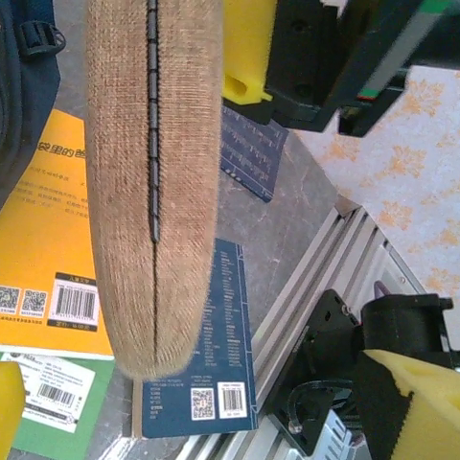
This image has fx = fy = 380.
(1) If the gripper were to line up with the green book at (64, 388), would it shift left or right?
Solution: left
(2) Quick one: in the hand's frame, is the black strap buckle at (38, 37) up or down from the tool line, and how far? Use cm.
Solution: 8.1 up
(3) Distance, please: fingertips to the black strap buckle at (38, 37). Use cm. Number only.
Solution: 31.4
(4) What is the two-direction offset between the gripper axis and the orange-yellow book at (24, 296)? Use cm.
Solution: 10.8 left and 7.6 down
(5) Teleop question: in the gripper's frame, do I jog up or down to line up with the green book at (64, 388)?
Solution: down
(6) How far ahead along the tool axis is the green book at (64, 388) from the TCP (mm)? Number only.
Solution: 115
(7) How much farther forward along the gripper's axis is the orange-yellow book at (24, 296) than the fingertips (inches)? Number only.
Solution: 5.3
